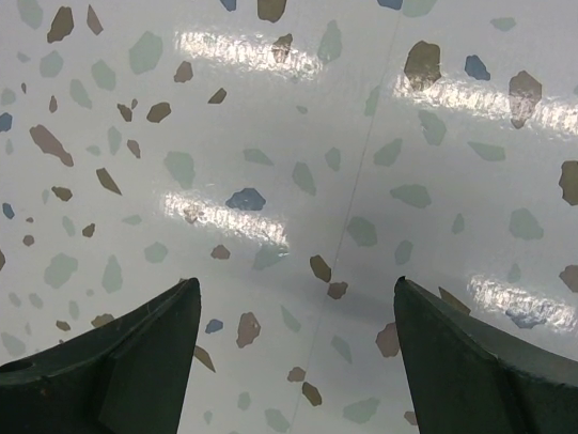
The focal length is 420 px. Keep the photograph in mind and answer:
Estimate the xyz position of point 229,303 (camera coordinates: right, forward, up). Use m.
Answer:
(-0.031, 0.214, -0.044)

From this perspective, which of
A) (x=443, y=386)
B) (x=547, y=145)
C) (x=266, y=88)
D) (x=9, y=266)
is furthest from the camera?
(x=9, y=266)

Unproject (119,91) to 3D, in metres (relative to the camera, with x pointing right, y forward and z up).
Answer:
(-0.084, 0.212, 0.062)

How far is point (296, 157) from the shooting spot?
0.629ft

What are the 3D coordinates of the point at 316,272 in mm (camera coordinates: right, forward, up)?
(13, 198, -26)

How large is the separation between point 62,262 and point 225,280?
10.2 cm

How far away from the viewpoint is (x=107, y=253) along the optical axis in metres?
0.231

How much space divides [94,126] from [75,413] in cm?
18.4

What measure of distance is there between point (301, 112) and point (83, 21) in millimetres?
119

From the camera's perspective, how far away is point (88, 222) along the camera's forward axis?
0.757ft

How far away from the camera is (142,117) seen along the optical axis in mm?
211

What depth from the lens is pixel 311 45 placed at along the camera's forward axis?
0.182 m

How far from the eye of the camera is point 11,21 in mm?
224

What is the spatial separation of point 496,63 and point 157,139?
0.506 feet

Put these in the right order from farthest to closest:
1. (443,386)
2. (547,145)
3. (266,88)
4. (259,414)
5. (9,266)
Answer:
(9,266) → (259,414) → (266,88) → (547,145) → (443,386)

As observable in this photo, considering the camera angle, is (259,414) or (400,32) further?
(259,414)

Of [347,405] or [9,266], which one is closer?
[347,405]

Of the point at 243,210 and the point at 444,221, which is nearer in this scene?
the point at 444,221

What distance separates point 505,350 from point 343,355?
127 millimetres

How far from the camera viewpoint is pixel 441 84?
0.170 meters

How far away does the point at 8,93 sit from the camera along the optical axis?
232mm

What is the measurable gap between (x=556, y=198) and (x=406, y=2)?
0.322 feet

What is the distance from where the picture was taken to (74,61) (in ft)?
0.711
